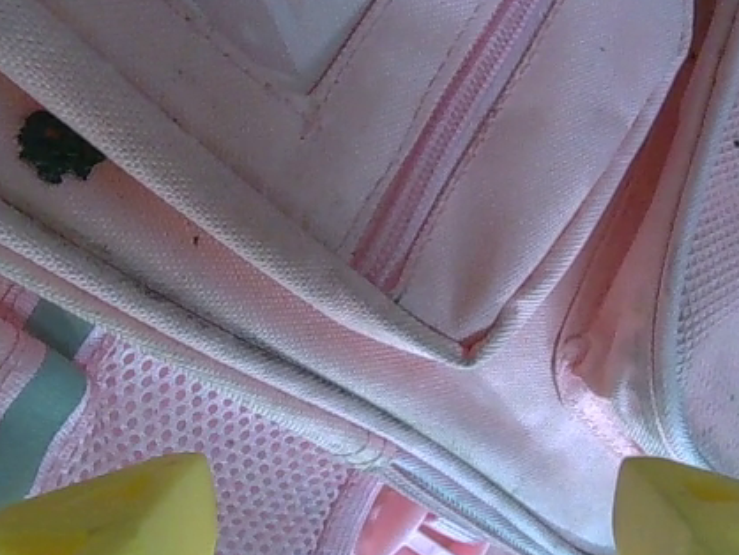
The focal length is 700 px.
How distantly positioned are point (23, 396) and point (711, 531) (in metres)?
0.094

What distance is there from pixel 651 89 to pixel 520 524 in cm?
10.2

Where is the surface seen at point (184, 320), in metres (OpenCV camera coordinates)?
(-0.026, 0.006, 0.100)

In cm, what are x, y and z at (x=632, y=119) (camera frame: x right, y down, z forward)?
(5.4, -3.2, 13.9)

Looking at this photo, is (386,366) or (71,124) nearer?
(71,124)

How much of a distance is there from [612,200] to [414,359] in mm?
60

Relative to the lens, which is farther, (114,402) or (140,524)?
(114,402)

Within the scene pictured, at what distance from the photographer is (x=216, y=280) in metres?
0.101

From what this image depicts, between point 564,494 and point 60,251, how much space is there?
128 millimetres

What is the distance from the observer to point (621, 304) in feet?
0.481

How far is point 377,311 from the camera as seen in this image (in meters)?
0.108

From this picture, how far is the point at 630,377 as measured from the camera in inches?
5.69

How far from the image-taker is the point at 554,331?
150 millimetres

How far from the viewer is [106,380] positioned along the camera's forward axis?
0.396ft

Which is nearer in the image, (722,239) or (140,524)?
(140,524)

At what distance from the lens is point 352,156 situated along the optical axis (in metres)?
0.111

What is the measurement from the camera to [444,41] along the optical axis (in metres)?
0.120

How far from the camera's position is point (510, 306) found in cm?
12.5

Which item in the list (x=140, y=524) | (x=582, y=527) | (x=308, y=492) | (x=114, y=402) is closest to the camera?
(x=140, y=524)

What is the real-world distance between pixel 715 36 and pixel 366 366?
0.114 metres

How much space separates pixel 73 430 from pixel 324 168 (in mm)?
58

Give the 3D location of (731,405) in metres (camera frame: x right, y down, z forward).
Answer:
(0.085, 0.030, 0.161)

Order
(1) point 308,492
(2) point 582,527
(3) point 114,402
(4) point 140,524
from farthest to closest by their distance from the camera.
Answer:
(2) point 582,527, (1) point 308,492, (3) point 114,402, (4) point 140,524
